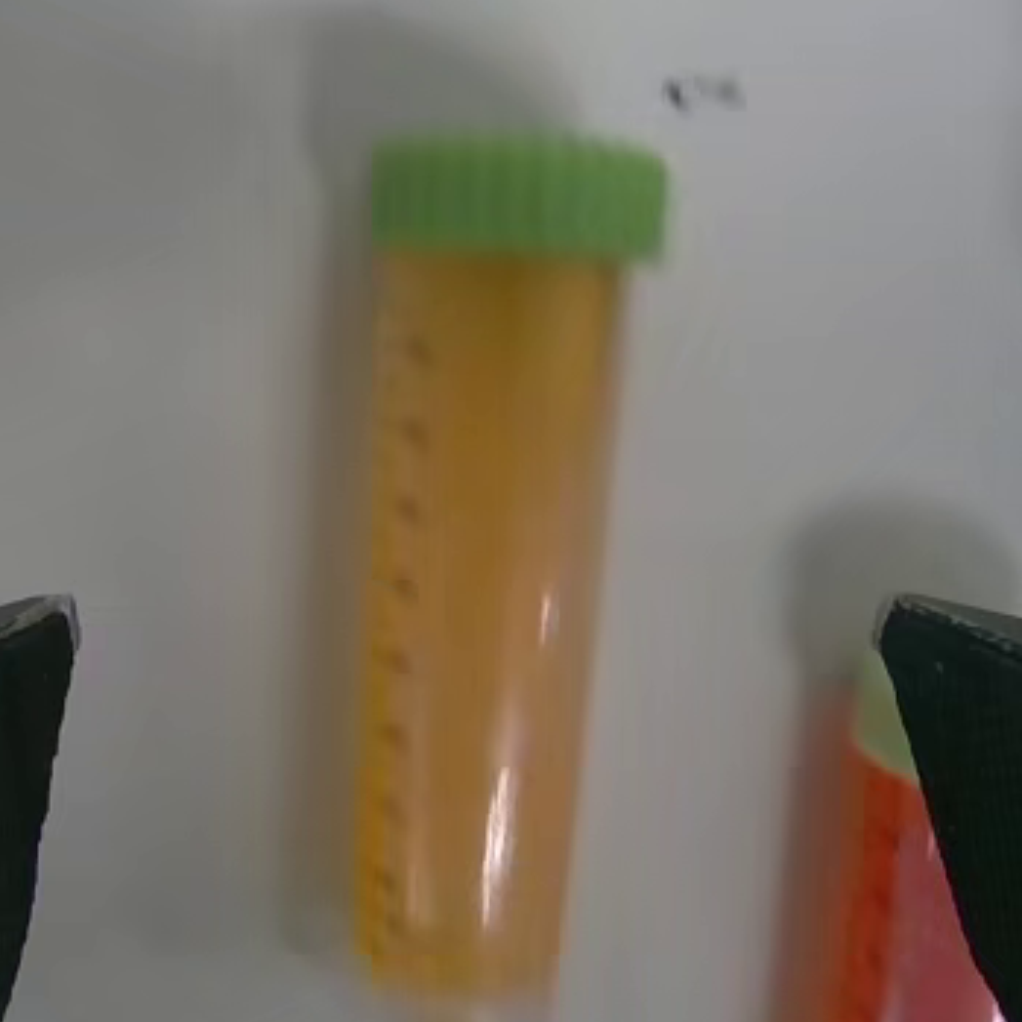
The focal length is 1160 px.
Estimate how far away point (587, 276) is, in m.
0.128
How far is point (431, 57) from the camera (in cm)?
13.7
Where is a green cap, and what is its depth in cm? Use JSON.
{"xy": [557, 197], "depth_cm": 12.0}
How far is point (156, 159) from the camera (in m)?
0.136
